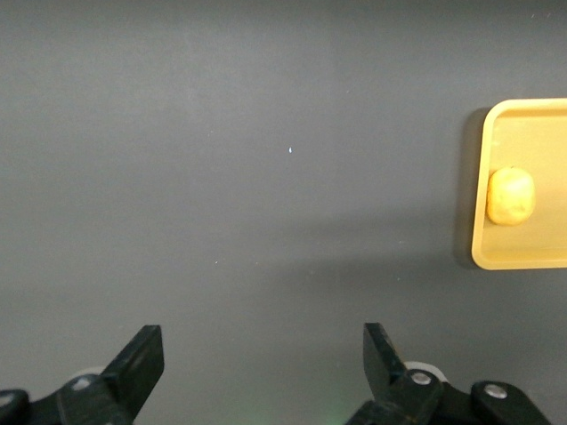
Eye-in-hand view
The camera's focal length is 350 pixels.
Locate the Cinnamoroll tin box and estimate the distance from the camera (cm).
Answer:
not visible
In this photo, does the tray lie less than 100cm from the point the shot was taken from?
Answer:
yes
